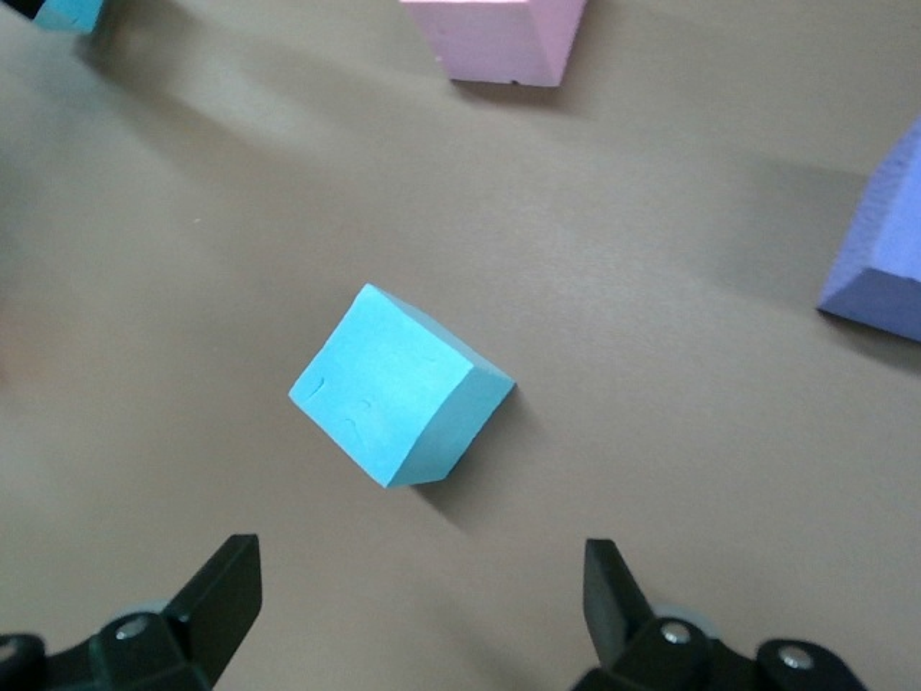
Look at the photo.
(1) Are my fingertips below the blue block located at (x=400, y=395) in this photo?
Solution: Yes
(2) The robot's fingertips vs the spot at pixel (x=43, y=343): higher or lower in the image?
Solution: Lower
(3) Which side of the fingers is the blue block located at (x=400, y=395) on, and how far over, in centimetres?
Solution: Left 1.4cm
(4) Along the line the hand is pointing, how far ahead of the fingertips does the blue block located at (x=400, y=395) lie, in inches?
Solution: About 2.4in
